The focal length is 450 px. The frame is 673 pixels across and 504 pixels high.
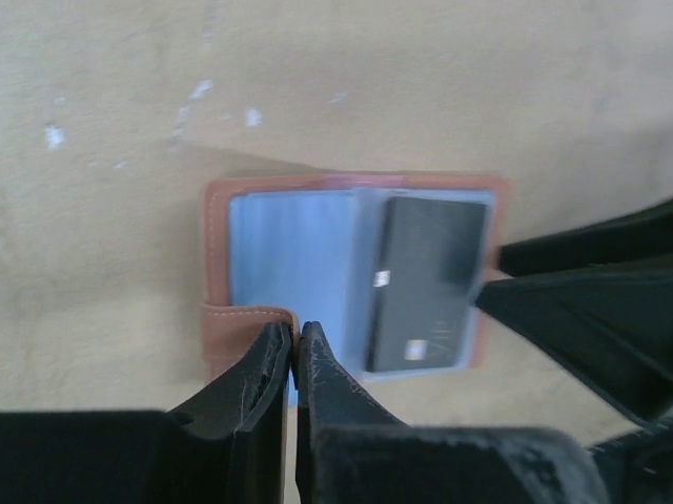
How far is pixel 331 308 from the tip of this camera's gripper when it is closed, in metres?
0.056

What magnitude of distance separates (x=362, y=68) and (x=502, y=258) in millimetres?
119

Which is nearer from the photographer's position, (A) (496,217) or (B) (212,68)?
(B) (212,68)

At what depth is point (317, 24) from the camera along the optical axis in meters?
0.177

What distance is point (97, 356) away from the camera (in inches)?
7.05

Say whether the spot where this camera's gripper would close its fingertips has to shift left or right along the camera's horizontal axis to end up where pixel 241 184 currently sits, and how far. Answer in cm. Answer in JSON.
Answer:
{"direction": "left", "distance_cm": 2.5}

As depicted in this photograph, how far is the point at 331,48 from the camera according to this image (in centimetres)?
18.2

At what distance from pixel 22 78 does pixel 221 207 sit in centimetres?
7.8

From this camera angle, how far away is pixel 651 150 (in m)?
0.269

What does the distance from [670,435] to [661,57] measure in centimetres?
28.2

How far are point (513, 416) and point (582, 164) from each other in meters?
0.159

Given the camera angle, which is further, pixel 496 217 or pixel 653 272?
pixel 496 217

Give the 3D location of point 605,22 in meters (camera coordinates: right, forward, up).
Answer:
(0.134, 0.230, 0.115)

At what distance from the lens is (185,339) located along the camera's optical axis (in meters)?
0.192

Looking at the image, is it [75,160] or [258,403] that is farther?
[75,160]

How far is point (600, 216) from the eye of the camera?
0.879 feet

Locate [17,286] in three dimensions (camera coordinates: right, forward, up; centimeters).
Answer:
(-11.8, 16.1, -1.3)

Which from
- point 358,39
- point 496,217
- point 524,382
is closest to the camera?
point 358,39

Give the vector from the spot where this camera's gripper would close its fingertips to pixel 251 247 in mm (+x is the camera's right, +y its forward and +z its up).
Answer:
(-21, 35, 28)

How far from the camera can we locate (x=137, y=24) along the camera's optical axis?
0.154 m

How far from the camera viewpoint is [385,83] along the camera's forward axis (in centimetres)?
19.5

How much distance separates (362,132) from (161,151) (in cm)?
8.3

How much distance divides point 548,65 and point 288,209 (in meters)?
0.149

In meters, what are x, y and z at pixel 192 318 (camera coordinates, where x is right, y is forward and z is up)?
(-0.061, 0.190, -0.028)

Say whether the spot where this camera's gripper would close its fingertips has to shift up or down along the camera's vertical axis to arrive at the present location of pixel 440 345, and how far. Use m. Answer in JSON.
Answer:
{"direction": "down", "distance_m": 0.021}

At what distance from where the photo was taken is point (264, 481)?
0.216 ft

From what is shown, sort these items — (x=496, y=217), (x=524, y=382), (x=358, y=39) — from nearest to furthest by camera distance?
(x=358, y=39)
(x=496, y=217)
(x=524, y=382)
